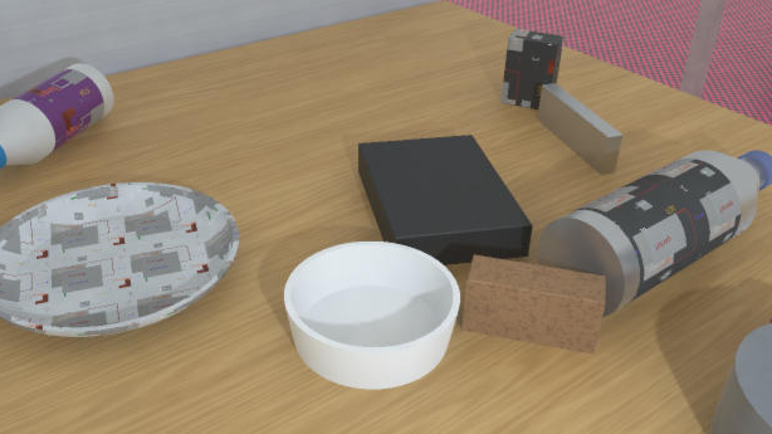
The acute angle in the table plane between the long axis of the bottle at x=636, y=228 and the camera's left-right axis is 39°.
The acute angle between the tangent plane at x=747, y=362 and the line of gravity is 90°.
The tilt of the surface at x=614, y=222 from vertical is 77°.
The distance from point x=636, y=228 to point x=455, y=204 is 5 inches.
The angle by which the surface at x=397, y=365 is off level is 82°.
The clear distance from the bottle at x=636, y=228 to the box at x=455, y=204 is 1 inch.
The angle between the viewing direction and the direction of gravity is 57°.
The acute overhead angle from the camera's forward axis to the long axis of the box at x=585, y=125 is 20°.
